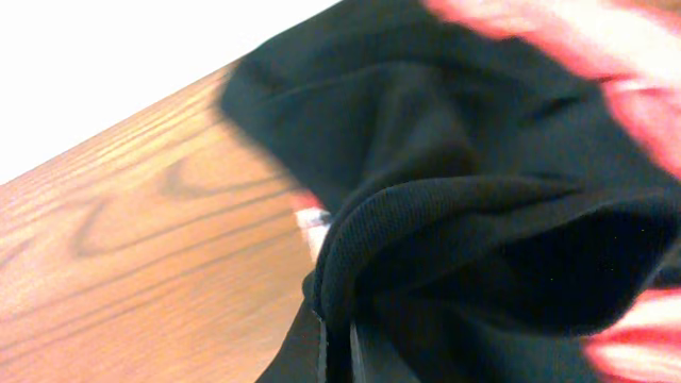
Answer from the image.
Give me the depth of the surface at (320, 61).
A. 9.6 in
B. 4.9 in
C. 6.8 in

A. 9.6 in

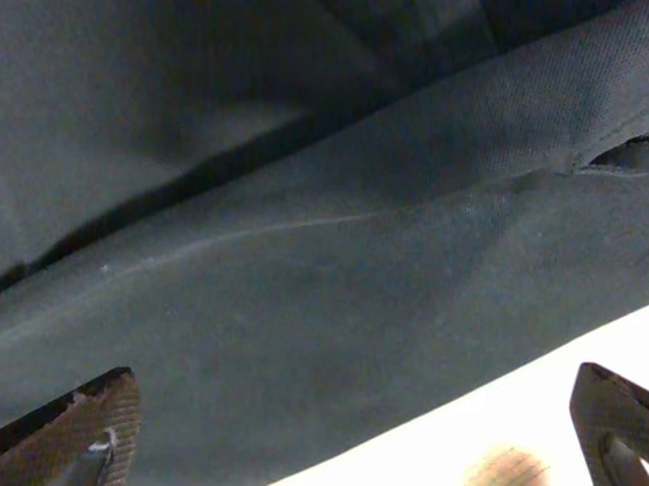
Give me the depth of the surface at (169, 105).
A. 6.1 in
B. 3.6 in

A. 6.1 in

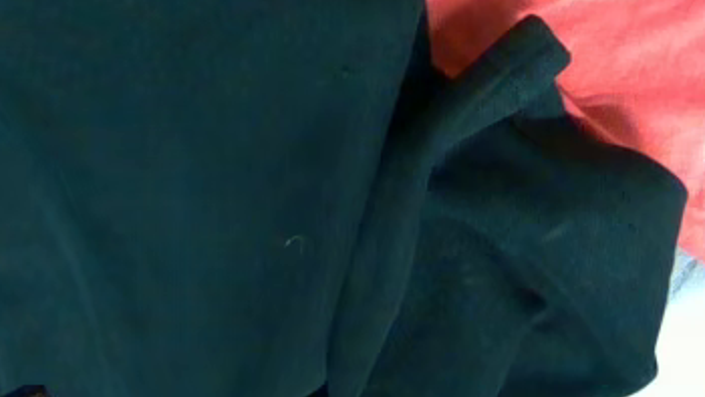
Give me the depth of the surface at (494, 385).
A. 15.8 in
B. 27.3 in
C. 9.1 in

C. 9.1 in

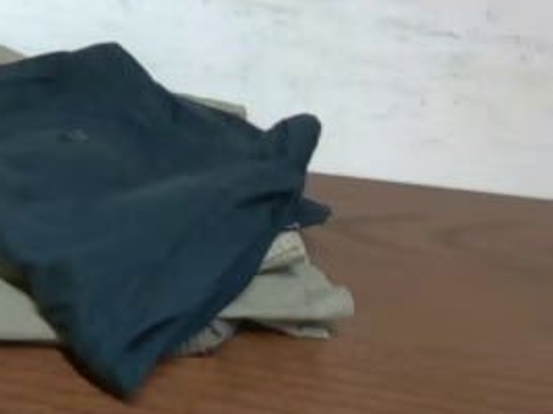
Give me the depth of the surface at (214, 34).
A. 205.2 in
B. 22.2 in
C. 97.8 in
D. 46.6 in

B. 22.2 in

